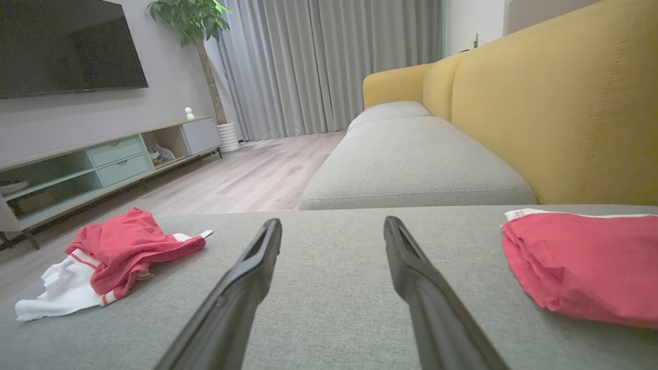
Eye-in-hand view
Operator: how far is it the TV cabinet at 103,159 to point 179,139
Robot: Approx. 0.83 metres.
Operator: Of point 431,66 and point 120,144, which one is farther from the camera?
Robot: Point 431,66.
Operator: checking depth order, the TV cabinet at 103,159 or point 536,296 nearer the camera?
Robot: Point 536,296.
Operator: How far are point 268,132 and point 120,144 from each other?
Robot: Approx. 2.26 metres.
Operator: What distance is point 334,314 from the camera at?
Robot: Approx. 0.23 metres.
